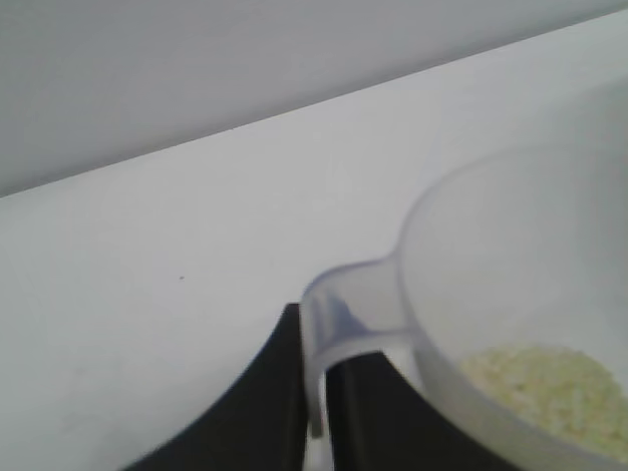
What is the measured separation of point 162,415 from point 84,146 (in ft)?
0.621

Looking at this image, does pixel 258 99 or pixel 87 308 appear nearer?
pixel 87 308

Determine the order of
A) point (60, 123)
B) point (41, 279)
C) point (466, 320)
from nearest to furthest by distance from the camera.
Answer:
point (466, 320) < point (41, 279) < point (60, 123)

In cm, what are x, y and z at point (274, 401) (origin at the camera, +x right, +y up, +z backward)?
(-0.6, -2.5, -8.0)

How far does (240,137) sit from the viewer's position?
309 mm

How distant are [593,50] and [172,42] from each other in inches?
9.99

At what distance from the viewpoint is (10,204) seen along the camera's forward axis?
28.6 centimetres

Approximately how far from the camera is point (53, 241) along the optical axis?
0.257m

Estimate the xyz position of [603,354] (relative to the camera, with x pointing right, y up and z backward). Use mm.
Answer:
(101, -41, -182)

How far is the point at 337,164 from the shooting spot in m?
0.271

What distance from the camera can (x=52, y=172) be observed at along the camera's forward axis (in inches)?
12.29

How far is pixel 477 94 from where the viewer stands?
0.301 meters

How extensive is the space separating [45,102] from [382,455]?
11.42 inches

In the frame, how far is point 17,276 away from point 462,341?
19.8cm

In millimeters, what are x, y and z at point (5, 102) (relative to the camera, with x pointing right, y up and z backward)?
(-165, 71, -280)

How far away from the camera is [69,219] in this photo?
26.9 cm

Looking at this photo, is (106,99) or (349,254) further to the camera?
(106,99)

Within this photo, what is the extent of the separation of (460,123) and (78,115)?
0.216 m

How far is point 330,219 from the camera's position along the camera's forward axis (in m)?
0.238

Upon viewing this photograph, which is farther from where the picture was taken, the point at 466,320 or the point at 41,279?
the point at 41,279

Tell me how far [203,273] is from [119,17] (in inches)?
6.02

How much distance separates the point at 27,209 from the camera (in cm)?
28.0

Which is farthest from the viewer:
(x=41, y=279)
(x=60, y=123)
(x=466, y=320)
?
(x=60, y=123)
